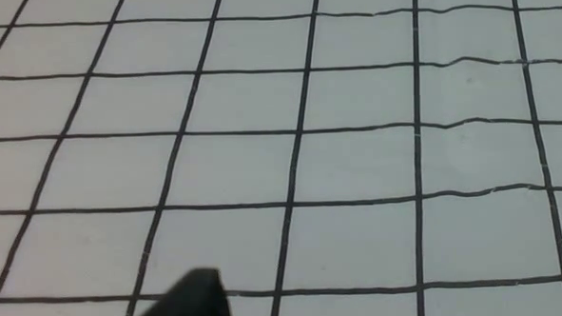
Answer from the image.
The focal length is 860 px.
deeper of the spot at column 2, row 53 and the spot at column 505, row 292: The spot at column 2, row 53.
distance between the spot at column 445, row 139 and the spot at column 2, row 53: 20.9 centimetres.
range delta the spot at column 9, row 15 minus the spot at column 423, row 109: 8.9 centimetres.
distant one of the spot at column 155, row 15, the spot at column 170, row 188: The spot at column 155, row 15.
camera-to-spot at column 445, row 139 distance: 32.9 centimetres.
